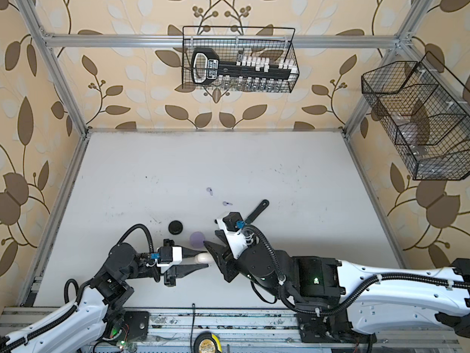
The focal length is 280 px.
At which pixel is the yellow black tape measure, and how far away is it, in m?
(208, 349), 0.690 m
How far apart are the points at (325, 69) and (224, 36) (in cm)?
39.9
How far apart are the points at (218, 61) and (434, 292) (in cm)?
70.8
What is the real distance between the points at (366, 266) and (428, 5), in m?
0.830
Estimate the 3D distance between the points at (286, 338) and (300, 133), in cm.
79.7
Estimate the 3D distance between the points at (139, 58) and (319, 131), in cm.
82.4
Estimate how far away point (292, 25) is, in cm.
90.3
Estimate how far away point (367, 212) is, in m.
0.989
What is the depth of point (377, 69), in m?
0.846
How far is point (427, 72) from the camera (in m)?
0.797
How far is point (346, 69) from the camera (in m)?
1.029
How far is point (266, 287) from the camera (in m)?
0.459
